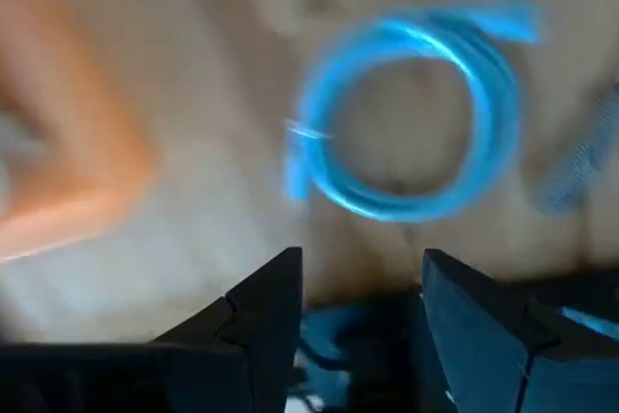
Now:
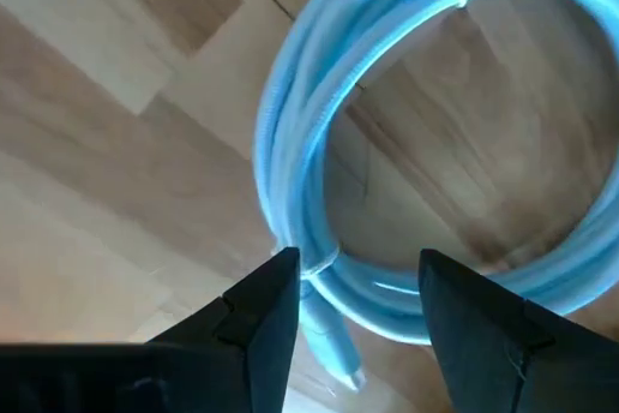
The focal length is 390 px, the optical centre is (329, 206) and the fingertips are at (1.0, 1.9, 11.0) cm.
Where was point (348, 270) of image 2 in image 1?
[332, 153]
